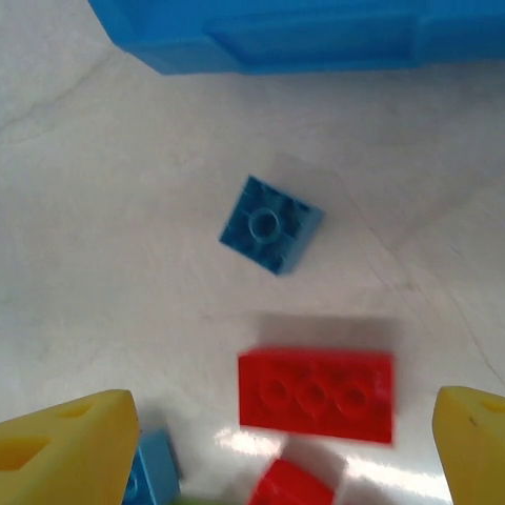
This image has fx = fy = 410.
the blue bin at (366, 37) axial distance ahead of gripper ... 8.8 centimeters
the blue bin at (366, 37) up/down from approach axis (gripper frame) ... 7.7 centimeters up
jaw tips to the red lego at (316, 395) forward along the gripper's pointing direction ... 5.7 centimeters
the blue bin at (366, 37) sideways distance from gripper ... 2.8 centimeters right
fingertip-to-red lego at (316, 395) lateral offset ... 1.4 centimeters right
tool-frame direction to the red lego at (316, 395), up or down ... down
